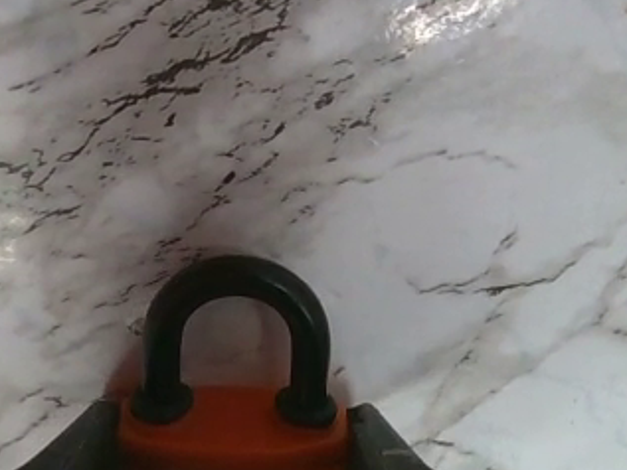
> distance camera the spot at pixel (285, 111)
4.8 in.
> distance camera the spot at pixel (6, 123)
4.6 in.
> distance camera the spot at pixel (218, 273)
5.1 in.
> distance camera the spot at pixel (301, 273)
5.4 in.
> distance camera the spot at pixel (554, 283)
5.7 in.
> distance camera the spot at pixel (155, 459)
4.9 in.
